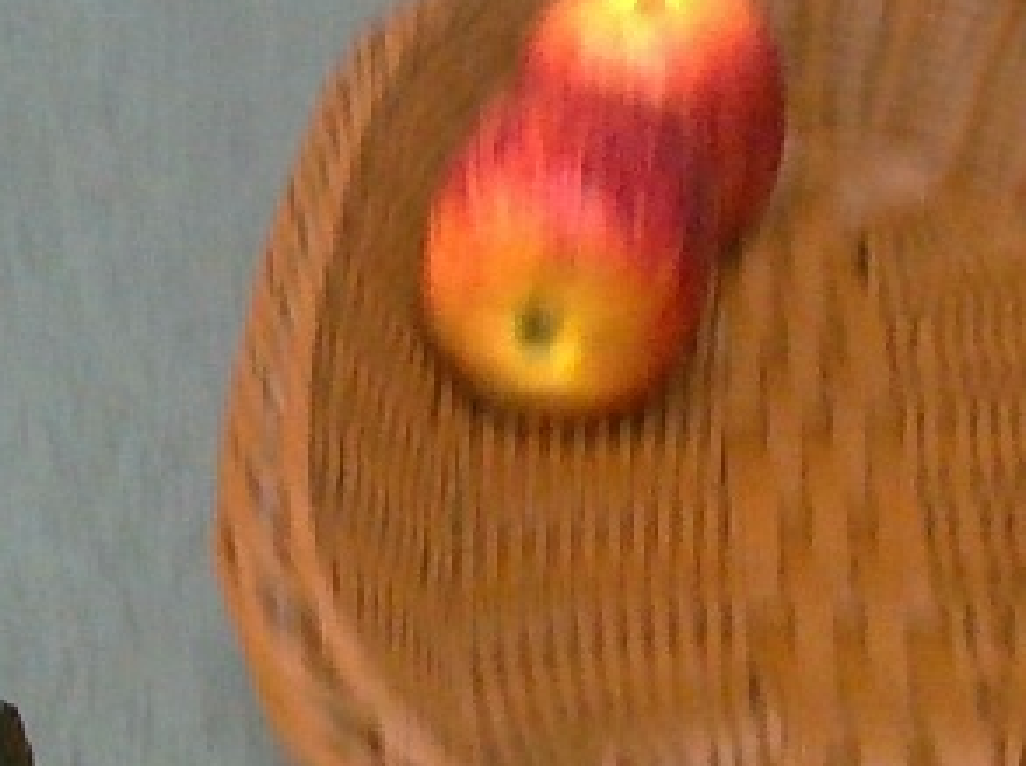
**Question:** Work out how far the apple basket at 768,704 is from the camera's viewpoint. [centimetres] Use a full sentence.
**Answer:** The distance between the lens and the apple basket at 768,704 is 26.6 centimetres.

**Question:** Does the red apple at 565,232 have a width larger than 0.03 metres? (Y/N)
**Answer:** Y

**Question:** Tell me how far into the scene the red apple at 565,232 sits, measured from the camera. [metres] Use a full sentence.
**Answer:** The range from the camera to the red apple at 565,232 is 0.283 metres.

